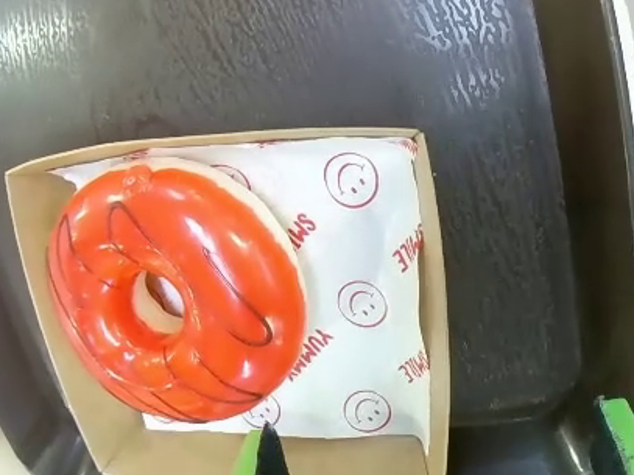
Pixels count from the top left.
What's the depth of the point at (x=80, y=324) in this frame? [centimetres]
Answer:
17.5cm
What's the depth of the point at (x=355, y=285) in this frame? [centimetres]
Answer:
17.4cm
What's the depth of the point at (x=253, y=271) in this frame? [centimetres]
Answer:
15.2cm
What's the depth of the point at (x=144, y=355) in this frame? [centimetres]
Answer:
17.3cm
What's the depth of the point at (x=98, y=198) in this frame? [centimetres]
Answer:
16.3cm
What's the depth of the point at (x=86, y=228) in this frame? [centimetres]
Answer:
16.6cm
